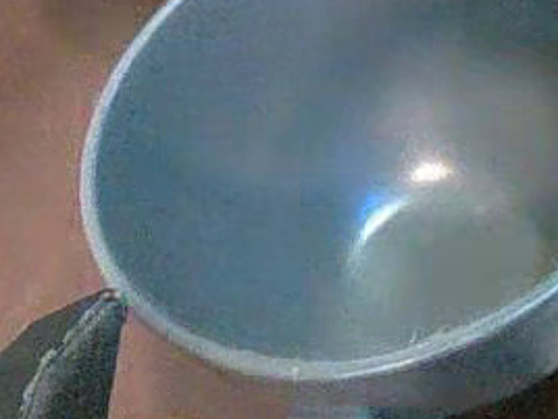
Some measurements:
Between the spot at pixel (509,365) and the spot at pixel (444,188), the nearer to the camera turns out to be the spot at pixel (509,365).
Between the spot at pixel (305,367) and the spot at pixel (240,201), the one that comes first in depth is the spot at pixel (305,367).
The distance from the camera to the spot at pixel (515,230) is 16.0 cm.
The spot at pixel (552,144) lies at roughly 15.6 cm from the camera.
